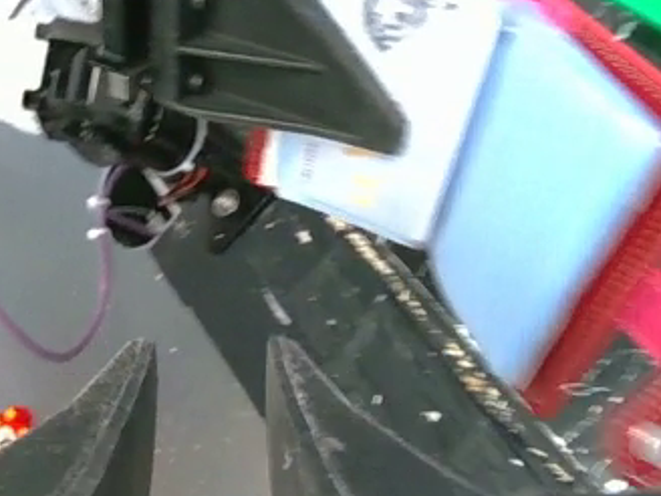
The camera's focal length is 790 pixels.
1. Camera-to-pixel (95, 160) range, in centimeters?
52.8 centimeters
2. distance from pixel (518, 341) to the dark logo at (391, 13), in centimeters?
10.6 centimeters
3. How far does pixel (337, 39) sit from the holder at (581, 192), in centimeters?
8.8 centimeters
4. Depth estimate for the holder at (581, 192), please. (in centimeters)
21.3 centimeters
5. The dark logo at (391, 13) and pixel (414, 369): how much farther off is the second one, in centimeters?
23.6 centimeters
6. How far away does pixel (518, 341) sit from the point where this was shot, in centimeters?
24.1 centimeters
